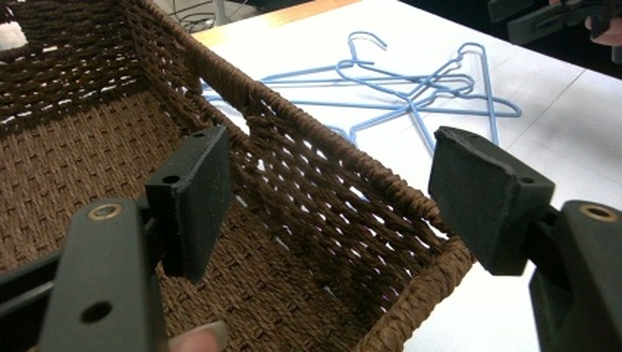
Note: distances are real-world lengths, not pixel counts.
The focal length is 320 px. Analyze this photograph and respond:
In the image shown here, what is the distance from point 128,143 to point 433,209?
0.290 meters

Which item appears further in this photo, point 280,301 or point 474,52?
point 474,52

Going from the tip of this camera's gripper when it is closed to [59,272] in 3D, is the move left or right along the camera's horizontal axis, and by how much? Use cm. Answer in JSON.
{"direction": "left", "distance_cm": 5.0}

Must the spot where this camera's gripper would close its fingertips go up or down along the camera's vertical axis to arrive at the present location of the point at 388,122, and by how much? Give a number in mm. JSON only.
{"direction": "up", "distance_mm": 57}

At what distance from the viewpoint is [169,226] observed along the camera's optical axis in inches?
3.03

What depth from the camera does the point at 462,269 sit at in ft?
0.358

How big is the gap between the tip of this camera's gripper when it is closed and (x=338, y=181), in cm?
5.9

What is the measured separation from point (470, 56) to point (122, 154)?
1.628ft

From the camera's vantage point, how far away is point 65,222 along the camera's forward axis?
0.241 m

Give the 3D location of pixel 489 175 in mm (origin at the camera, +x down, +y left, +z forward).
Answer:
(0, -46, 81)

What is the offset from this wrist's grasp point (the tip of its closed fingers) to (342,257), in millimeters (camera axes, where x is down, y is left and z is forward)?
(53, -14, 80)

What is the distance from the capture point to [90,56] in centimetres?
32.3

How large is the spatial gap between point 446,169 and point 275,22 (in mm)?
563

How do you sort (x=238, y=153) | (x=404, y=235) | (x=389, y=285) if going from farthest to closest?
(x=238, y=153) → (x=389, y=285) → (x=404, y=235)

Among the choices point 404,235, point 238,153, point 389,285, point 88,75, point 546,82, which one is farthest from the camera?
point 546,82

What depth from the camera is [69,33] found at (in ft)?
0.985

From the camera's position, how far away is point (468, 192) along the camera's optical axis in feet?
0.293

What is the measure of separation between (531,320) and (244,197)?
23.0 centimetres

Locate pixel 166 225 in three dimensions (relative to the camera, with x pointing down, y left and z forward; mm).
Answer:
(12, 35, 77)

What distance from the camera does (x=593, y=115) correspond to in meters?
0.404

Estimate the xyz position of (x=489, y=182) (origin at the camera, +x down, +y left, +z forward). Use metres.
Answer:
(0.002, -0.045, 0.081)

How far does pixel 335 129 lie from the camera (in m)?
0.348

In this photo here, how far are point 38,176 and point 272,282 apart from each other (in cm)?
22.3

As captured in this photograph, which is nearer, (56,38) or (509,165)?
(509,165)

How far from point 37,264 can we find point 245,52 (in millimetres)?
440

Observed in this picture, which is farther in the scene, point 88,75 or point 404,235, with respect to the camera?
point 88,75

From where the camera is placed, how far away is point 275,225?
25.0 centimetres
